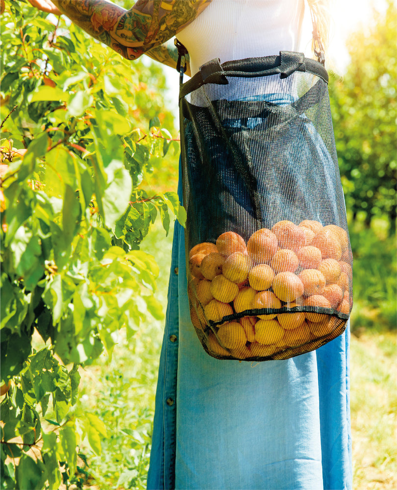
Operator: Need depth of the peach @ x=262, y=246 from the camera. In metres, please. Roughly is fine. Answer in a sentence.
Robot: Its depth is about 1.2 meters.
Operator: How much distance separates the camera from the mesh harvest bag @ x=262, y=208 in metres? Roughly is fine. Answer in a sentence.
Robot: The camera is 1.2 meters from the mesh harvest bag @ x=262, y=208.
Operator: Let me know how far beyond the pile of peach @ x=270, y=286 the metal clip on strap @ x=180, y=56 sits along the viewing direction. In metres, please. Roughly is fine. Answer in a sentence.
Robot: It's 0.3 meters farther away.
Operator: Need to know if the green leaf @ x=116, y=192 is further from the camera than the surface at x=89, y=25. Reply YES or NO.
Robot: NO
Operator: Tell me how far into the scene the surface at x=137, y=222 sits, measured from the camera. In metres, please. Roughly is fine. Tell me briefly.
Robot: Maybe 1.3 meters.
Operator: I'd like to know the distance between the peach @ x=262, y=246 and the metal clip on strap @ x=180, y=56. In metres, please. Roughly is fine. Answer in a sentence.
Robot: It's about 0.5 meters.
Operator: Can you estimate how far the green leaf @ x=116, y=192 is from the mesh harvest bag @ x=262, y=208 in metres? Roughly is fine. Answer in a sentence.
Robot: I'd say 0.4 meters.
